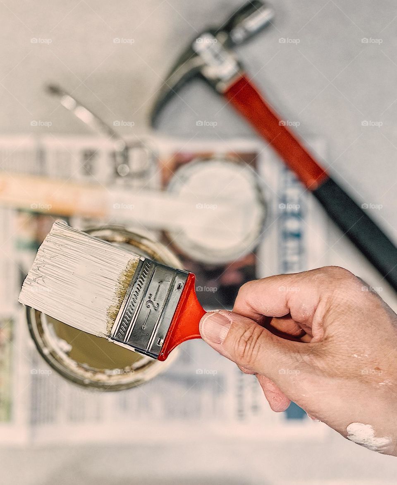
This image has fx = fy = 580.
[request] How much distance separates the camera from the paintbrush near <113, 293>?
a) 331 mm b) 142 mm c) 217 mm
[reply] a
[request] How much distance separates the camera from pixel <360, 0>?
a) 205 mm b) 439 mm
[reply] b
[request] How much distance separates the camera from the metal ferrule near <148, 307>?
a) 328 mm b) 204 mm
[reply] a
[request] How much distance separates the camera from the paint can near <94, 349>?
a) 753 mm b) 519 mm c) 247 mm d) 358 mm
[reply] d
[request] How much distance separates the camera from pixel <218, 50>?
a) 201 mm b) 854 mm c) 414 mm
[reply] c
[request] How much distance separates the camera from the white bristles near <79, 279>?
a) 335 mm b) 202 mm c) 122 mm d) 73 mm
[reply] a
